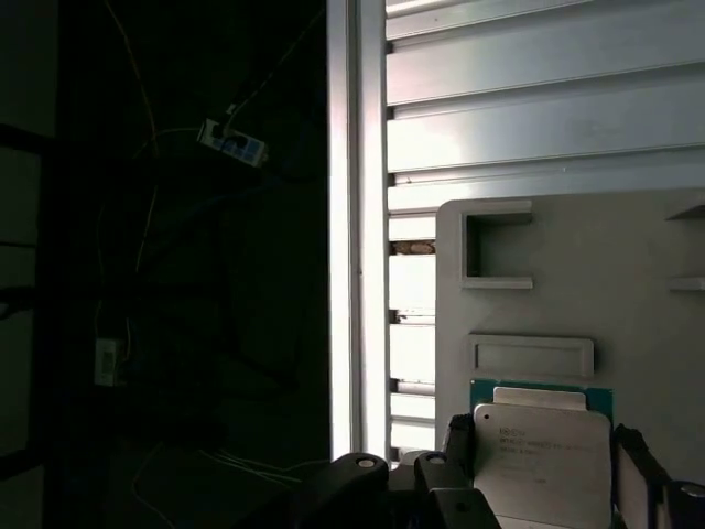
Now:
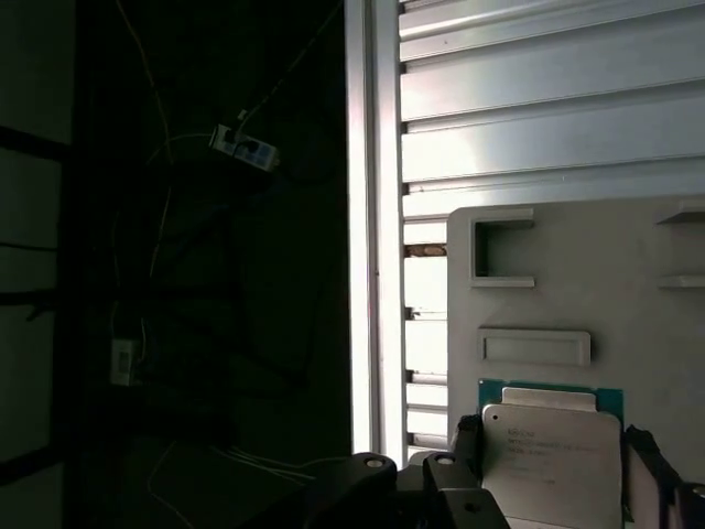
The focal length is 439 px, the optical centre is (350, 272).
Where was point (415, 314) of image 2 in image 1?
[401, 317]
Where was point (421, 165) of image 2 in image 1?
[408, 154]
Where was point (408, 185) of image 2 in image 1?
[394, 176]
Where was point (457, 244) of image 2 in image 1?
[447, 240]
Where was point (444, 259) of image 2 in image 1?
[433, 257]
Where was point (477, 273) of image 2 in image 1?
[468, 273]
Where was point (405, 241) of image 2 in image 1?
[391, 238]
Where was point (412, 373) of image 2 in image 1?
[397, 381]
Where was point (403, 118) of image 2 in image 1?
[389, 102]
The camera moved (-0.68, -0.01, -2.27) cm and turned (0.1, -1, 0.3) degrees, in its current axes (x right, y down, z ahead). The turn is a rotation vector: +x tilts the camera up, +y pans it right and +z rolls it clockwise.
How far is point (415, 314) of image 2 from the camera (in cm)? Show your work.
Same point in image 1: (401, 317)
Lens distortion: small
With the camera's turn undone = (401, 317) rotated by (-0.1, 1, -0.3) degrees = (409, 318)
Disparity in x = 409 - 415 = -6 px, too small to triangulate
Depth ≈ 25.5 cm
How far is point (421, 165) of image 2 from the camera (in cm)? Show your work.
Same point in image 1: (408, 154)
Lens distortion: small
With the camera's turn undone = (408, 154) rotated by (-0.1, 1, -0.3) degrees = (415, 154)
Disparity in y = 154 - 165 = -11 px
Pixels from centre = 154 - 272 = -118 px
Depth = (focal length * move down - pixels from centre * move ahead) / disparity = (439 * (-0.01) - (-118) * (-2.27)) / (-11) = (-4.39 - 267.86) / (-11) = -272.25 / (-11) = 24.8 cm
